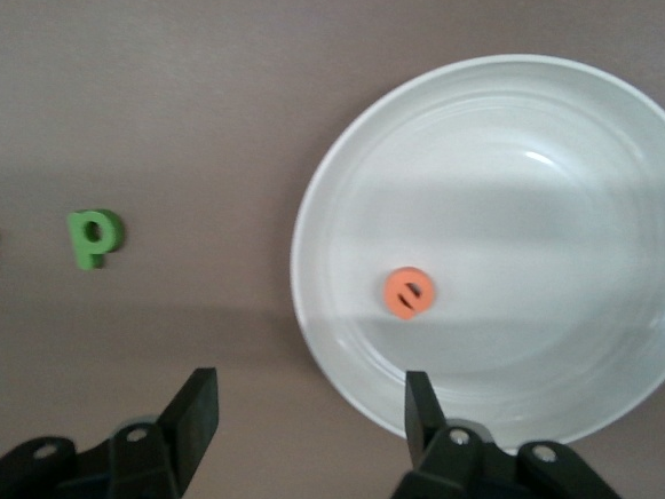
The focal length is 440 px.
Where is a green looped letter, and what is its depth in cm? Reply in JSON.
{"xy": [96, 230], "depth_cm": 24.2}
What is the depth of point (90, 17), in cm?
21.8
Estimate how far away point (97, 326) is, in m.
0.26
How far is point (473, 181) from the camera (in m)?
0.22
